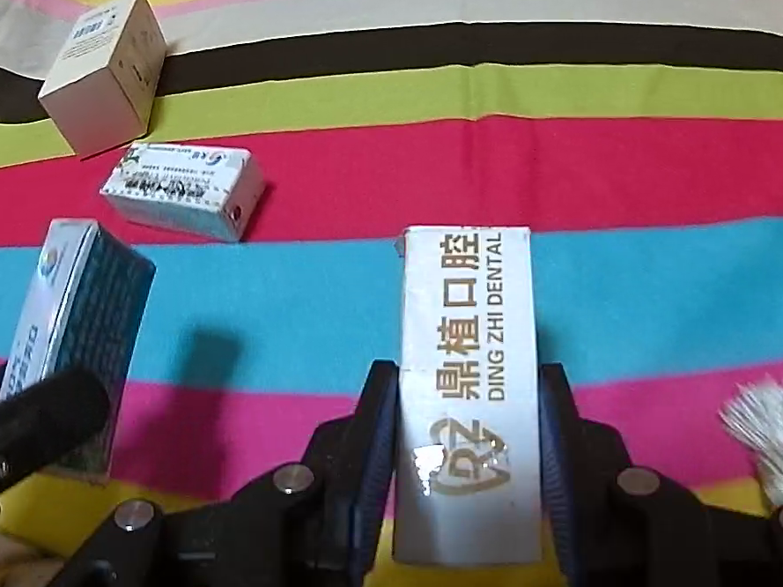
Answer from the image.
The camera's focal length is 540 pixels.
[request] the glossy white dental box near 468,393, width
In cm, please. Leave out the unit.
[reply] 2.8
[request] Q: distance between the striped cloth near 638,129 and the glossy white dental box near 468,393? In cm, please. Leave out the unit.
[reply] 17.8
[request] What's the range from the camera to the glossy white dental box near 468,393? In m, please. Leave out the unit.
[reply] 0.106
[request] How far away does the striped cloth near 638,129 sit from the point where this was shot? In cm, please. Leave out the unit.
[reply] 24.3
